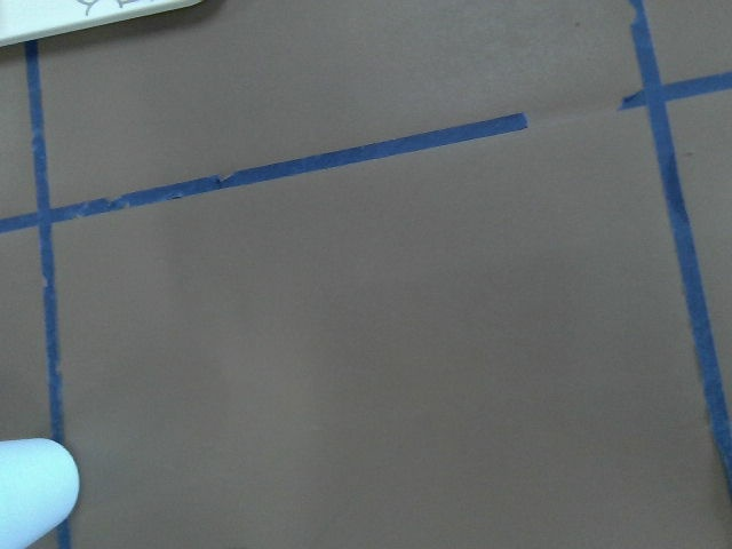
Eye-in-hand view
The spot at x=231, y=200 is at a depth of 341 millimetres.
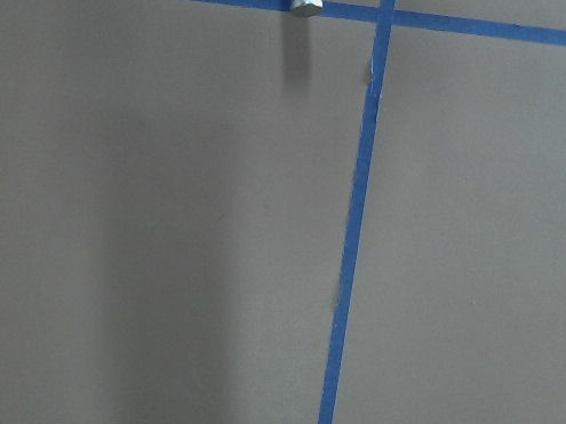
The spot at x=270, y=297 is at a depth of 375 millimetres.
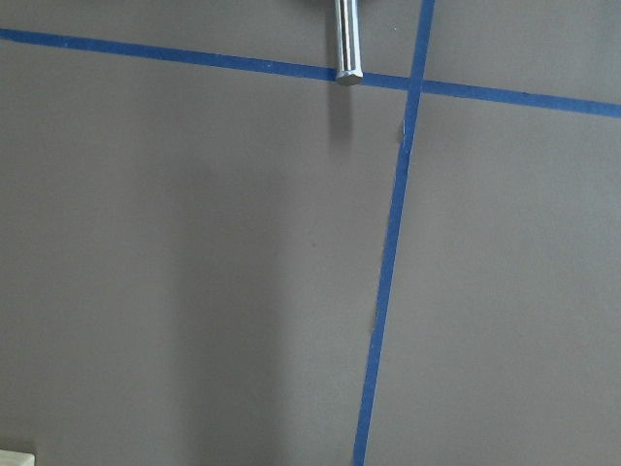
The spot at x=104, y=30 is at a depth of 367 millimetres.
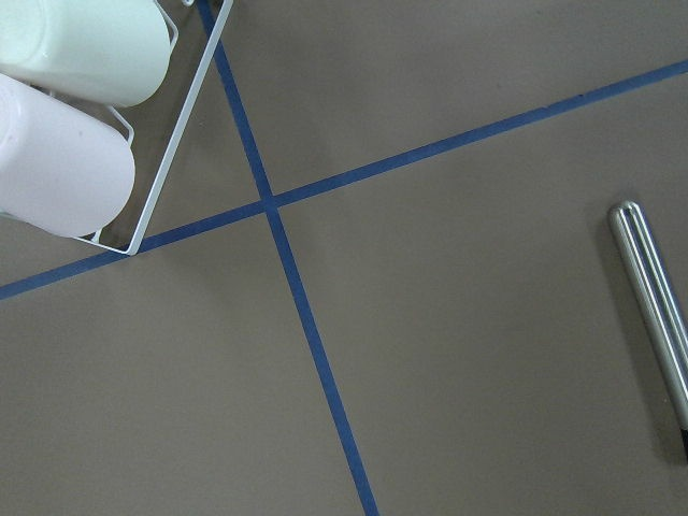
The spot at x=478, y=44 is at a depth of 403 millimetres.
